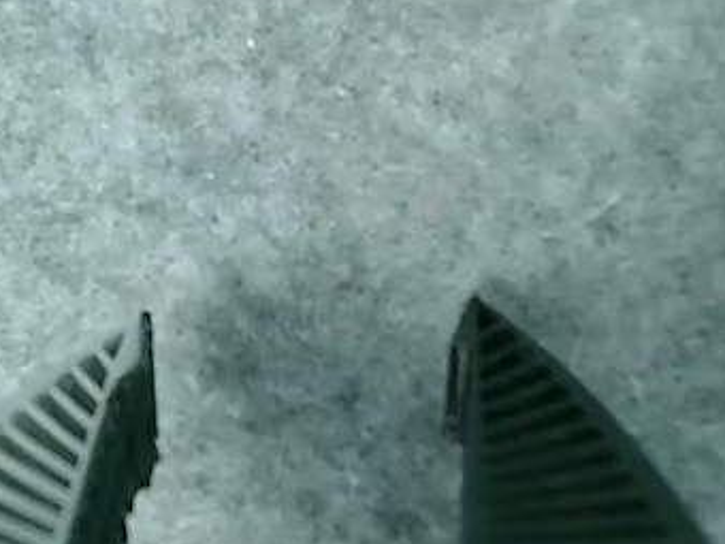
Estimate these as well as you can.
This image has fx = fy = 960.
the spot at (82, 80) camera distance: 11.9 cm
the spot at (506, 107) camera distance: 11.9 cm
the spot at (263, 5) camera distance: 11.7 cm
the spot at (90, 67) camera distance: 11.9 cm
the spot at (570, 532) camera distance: 8.8 cm
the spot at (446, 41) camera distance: 11.8 cm
